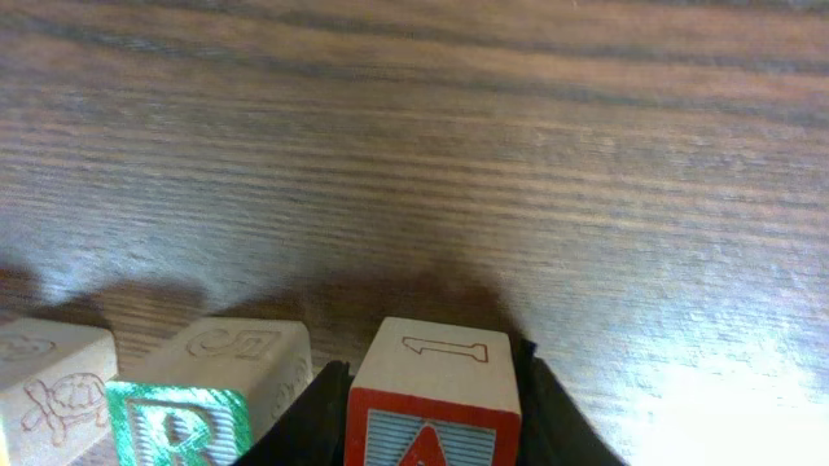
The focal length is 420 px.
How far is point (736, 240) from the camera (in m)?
0.087
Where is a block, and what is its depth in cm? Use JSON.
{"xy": [433, 396], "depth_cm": 7.1}
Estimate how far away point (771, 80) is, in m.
0.080
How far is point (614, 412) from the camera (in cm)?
9.9
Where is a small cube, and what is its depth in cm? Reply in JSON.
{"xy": [200, 401], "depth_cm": 7.9}
